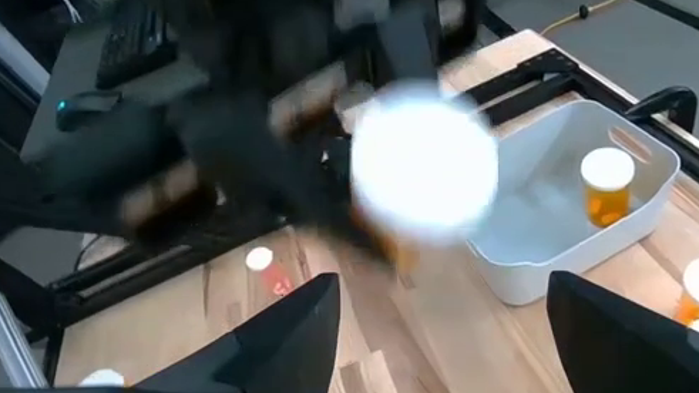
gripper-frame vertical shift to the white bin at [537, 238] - Down by 14cm
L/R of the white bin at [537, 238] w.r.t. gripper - Right
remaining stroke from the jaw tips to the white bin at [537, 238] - 34cm
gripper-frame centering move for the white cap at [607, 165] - Right by 18cm, down by 5cm
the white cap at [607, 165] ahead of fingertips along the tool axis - 32cm
